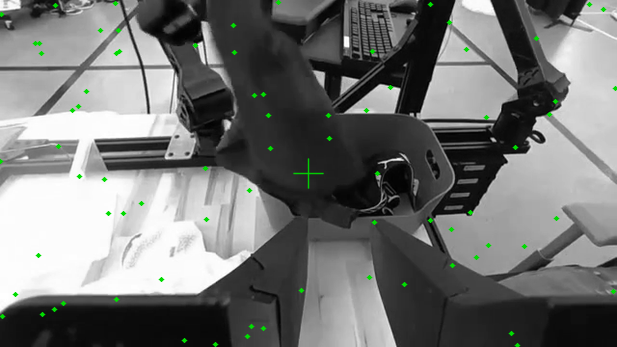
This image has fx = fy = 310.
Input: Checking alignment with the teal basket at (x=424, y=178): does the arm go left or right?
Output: right
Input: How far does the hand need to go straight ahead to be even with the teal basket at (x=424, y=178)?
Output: 36.8 cm
